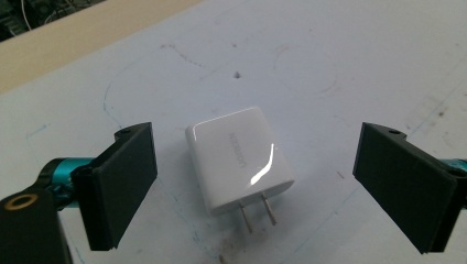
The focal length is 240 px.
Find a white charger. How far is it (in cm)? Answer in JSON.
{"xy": [243, 172], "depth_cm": 12.0}
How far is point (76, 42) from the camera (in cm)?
20.6
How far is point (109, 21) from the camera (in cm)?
22.1
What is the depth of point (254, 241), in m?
0.123
